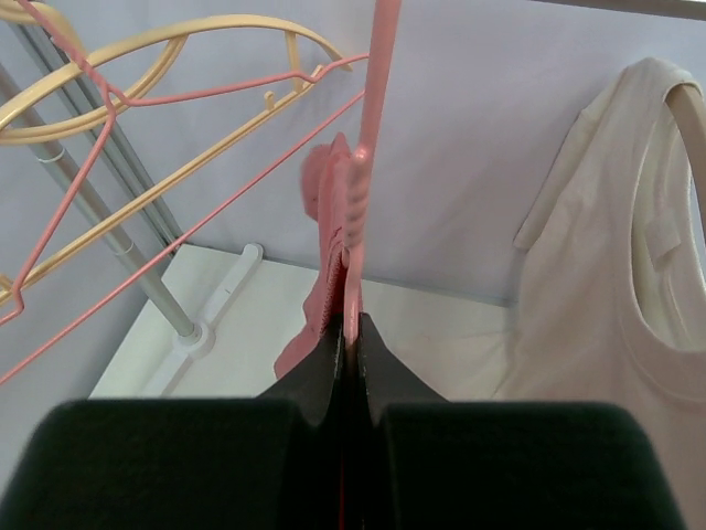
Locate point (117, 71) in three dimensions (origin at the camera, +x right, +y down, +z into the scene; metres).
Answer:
(-0.281, -0.232, 0.501)

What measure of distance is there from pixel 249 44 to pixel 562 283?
390 mm

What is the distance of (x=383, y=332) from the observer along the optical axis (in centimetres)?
65.8

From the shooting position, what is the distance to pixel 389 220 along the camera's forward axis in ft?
1.97

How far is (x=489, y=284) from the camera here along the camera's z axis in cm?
66.5

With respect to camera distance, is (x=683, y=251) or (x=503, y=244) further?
(x=503, y=244)

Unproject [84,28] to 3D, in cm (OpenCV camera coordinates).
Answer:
(-29.5, -26.0, 46.2)

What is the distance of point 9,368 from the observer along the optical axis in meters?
0.51

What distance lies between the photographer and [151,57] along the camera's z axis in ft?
1.55

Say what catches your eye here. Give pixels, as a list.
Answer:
- pink hanger [372,123]

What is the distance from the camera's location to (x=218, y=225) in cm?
71.6

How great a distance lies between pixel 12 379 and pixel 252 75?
0.46 metres

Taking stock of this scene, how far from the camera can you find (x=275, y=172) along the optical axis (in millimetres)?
581

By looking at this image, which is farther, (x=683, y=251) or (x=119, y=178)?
(x=119, y=178)

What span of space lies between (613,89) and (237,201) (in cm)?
49.4

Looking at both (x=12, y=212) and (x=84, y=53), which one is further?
(x=12, y=212)

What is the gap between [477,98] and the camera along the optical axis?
42.3cm

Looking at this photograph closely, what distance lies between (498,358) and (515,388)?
84 millimetres
